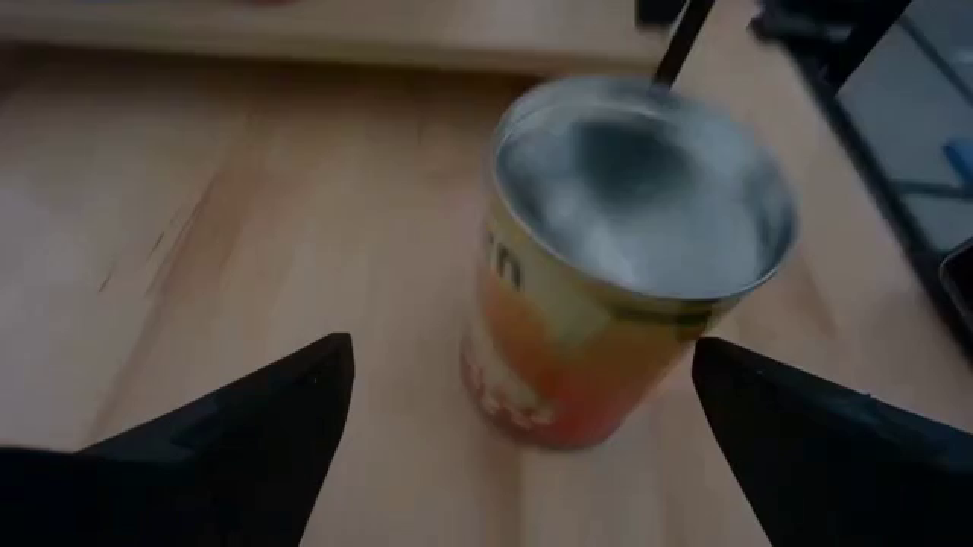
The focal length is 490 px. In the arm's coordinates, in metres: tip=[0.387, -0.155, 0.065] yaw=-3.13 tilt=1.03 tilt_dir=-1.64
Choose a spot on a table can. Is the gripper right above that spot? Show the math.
Table can: pixel (640, 225)
Spot straight below the gripper: (493, 463)
Error right in the picture ~ 0.019 m
Error up in the picture ~ 0.022 m
Picture right, in the arm's axes = (cos(yaw), sin(yaw)) = (cos(-3.13), sin(-3.13)) = (-1.000, -0.012)
Picture up, in the arm's axes = (-sin(yaw), cos(yaw)) = (0.012, -1.000)
Move = error right * picture right + error up * picture up = 0.019 * (-1.000, -0.012) + 0.022 * (0.012, -1.000) = (-0.019, -0.022) m
Goal = tip + move = (0.387, -0.155) + (-0.019, -0.022) = (0.368, -0.177) m
Distance to move = sqrt((-0.019)**2 + (-0.022)**2) = 0.029 m
Lined up (within 0.02 m)? 0.029 >= 0.02, so no
